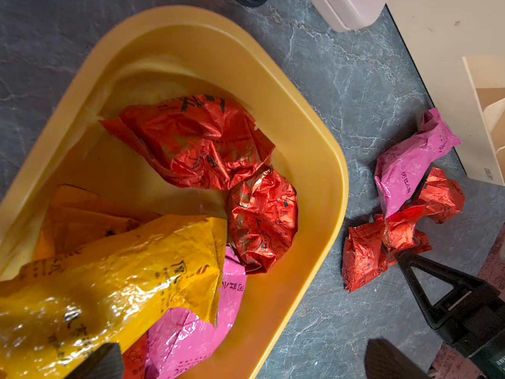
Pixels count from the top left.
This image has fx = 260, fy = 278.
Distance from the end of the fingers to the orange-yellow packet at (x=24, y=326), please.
76 millimeters.
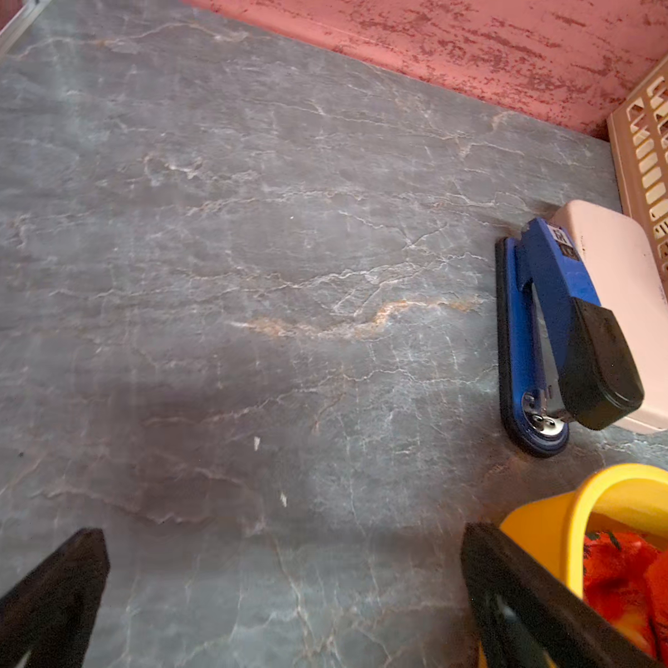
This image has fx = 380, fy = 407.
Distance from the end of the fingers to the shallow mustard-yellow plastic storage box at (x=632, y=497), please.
174 millimeters.
